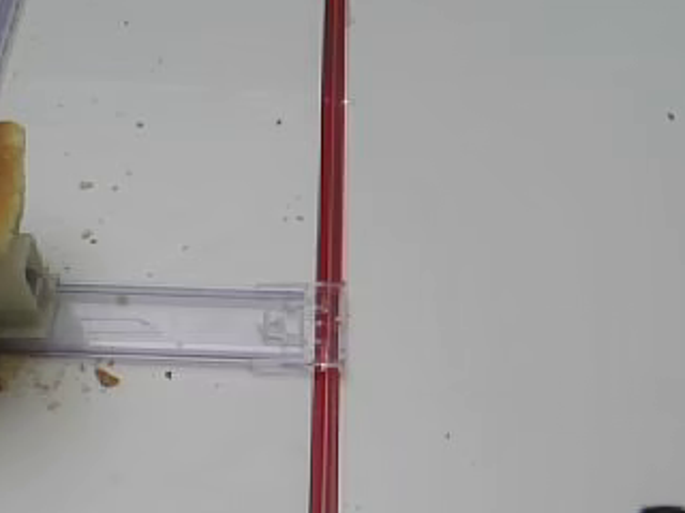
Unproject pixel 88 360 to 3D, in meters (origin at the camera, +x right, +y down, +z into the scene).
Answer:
(-0.097, 0.040, 0.394)

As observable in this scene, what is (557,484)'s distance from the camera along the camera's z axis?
37.2cm

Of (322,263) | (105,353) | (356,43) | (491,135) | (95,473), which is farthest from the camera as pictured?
(356,43)

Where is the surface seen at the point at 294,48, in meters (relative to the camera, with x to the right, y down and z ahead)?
(-0.024, -0.101, 0.511)

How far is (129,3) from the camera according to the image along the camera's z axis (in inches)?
20.79

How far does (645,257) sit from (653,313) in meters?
0.028

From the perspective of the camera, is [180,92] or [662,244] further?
[180,92]

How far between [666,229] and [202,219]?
0.639 feet

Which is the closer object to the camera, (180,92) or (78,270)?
(78,270)

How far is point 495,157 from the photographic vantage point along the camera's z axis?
47.1 centimetres

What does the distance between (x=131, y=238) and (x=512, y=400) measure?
0.168 meters

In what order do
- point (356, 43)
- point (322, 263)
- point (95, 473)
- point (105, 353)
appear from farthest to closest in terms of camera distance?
point (356, 43) → point (322, 263) → point (105, 353) → point (95, 473)

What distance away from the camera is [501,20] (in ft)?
1.738

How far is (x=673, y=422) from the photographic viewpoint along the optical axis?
15.36 inches

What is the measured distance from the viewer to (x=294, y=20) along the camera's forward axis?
0.525 metres

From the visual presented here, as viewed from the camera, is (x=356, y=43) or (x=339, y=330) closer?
(x=339, y=330)

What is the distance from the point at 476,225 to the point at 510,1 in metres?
0.151

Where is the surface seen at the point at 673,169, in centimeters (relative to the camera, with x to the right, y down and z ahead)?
(14.4, -3.7, 47.0)

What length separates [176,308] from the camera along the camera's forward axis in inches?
16.17

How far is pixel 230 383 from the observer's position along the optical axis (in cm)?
39.1

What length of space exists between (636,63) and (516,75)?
2.30 inches

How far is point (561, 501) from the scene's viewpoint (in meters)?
0.368

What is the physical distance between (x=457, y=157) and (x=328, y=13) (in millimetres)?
112
